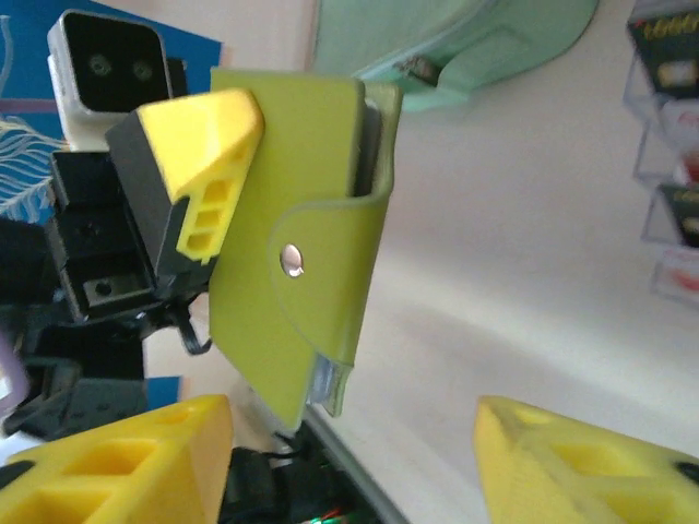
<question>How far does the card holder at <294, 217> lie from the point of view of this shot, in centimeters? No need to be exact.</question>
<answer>Estimated at 13 centimeters.</answer>
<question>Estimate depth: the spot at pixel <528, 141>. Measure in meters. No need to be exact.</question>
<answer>0.31 meters from the camera.</answer>
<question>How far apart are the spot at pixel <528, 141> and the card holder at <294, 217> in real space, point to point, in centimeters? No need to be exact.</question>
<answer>Just about 25 centimeters.</answer>
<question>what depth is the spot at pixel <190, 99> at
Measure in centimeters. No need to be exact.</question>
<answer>That's 13 centimeters.</answer>
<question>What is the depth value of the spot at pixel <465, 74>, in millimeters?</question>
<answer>Roughly 310 millimeters.</answer>
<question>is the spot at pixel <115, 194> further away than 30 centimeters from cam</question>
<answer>no</answer>
